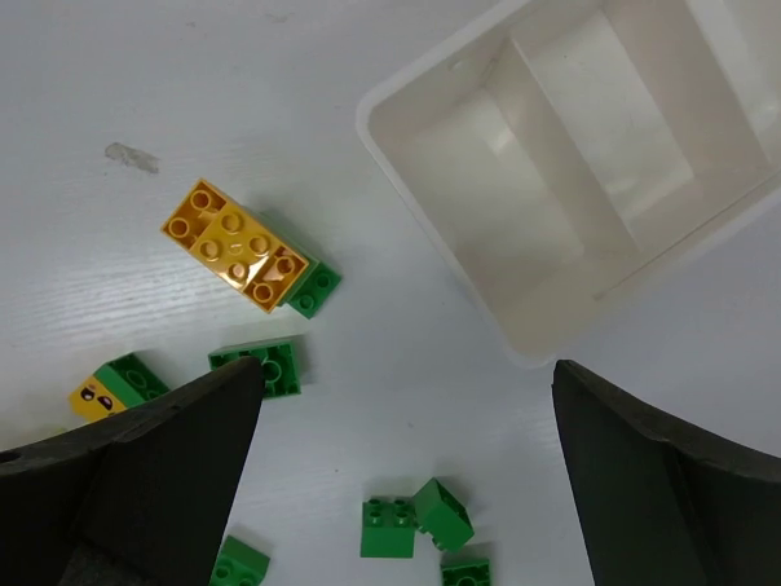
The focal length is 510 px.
hand lateral shift for the orange-yellow brick seen at (239, 245) - Left: 82 mm
the orange-yellow brick seen at (239, 245) distance along gripper axis - 93 mm
